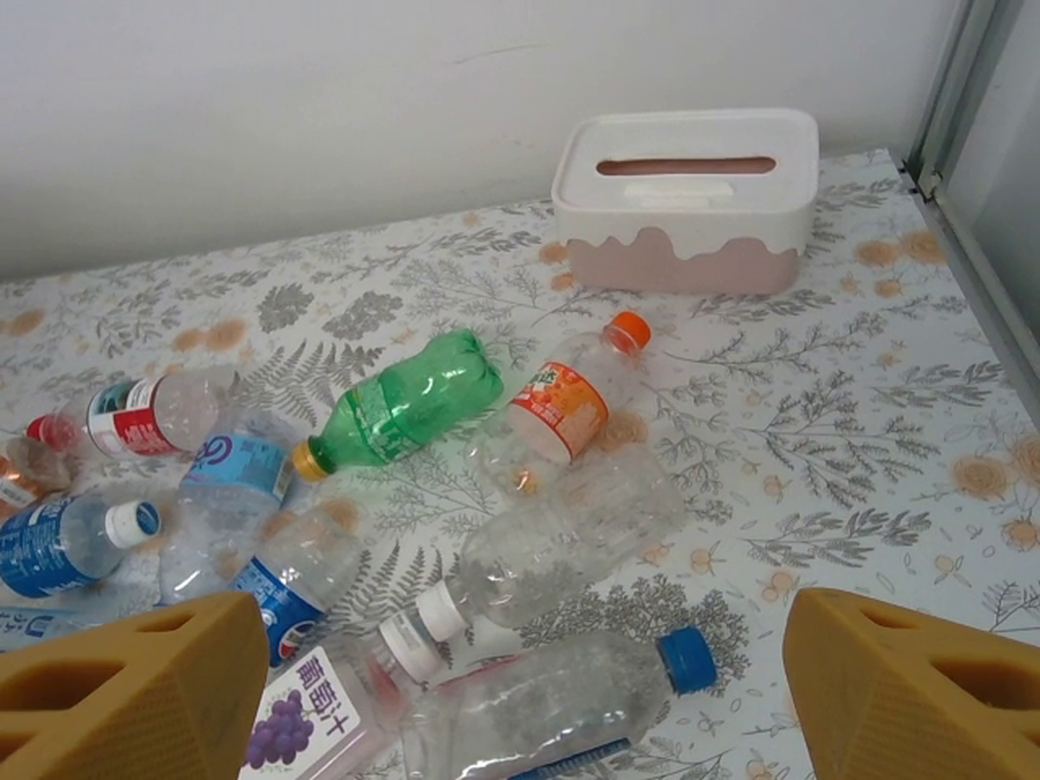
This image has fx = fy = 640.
To describe the blue cap located at (684, 649) compared to the green bottle located at (402, 407) in real life, which word is inaccurate, bigger or smaller? -> Bigger.
Answer true or false: the blue cap located at (684, 649) would be the longer one if set beside the green bottle located at (402, 407). -> False.
Turn this picture upside down. Is the blue cap located at (684, 649) then on the left or right of the green bottle located at (402, 407)? -> Left.
Is it true that the blue-capped bottle located at (67, 543) is anywhere but the right half of the image? -> Yes.
